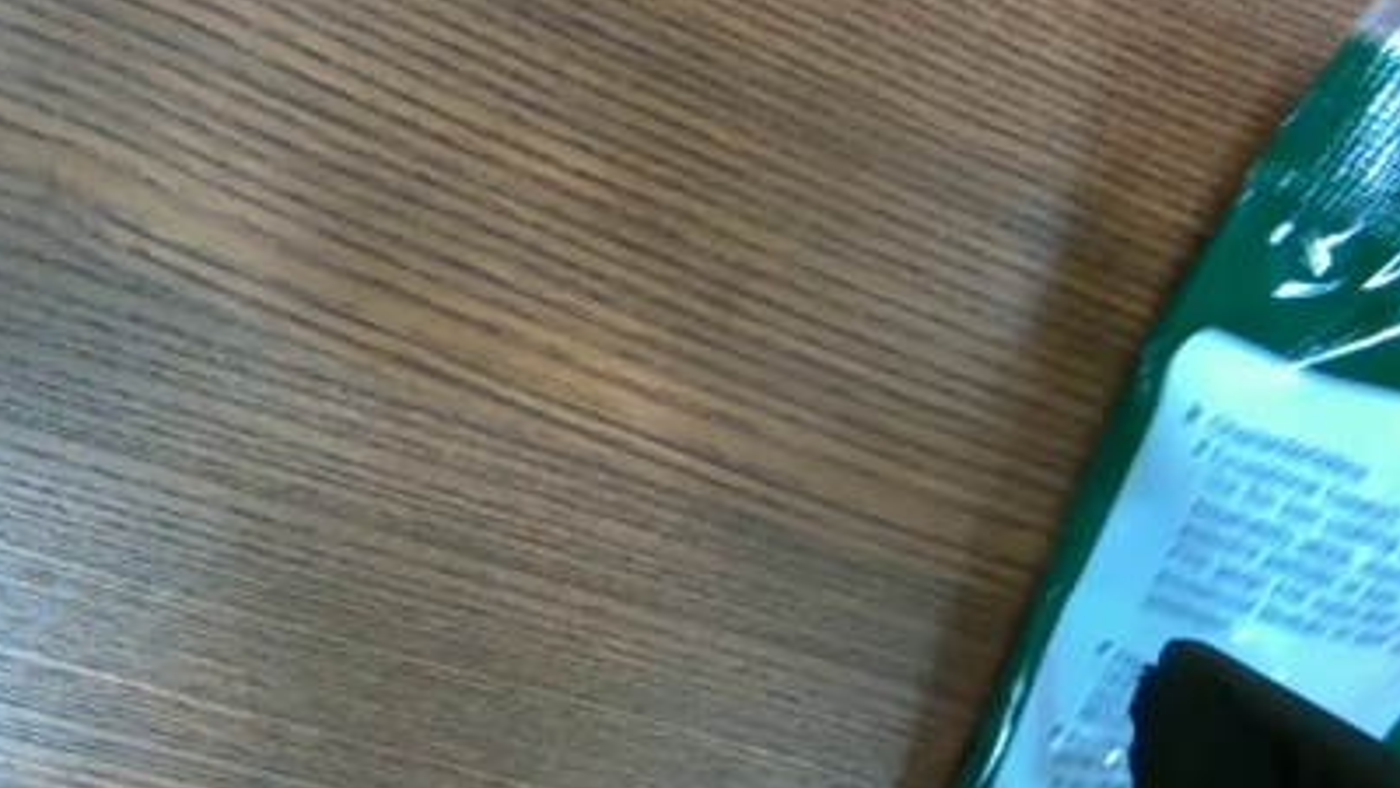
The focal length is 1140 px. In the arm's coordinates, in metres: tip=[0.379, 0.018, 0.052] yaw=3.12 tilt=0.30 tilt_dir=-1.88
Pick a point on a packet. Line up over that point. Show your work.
Packet: at (1370, 502)
Going straight down, the gripper lands at: (502, 476)
Offset right in the image ≈ 0.133 m
Offset up in the image ≈ -0.007 m
Image right, in the arm's axes = (cos(yaw), sin(yaw)) = (cos(3.12), sin(3.12)) = (-1.000, 0.022)
Image up, in the arm's axes = (-sin(yaw), cos(yaw)) = (-0.022, -1.000)
Move = offset right * image right + offset up * image up = 0.133 * (-1.000, 0.022) + (-0.007) * (-0.022, -1.000) = (-0.133, 0.010) m
Goal = tip + move = (0.379, 0.018) + (-0.133, 0.010) = (0.246, 0.028) m
Length of the move = sqrt((-0.133)^2 + 0.010^2) = 0.133 m
Lined up to begin with (within 0.02 m)? 0.133 >= 0.02, so no
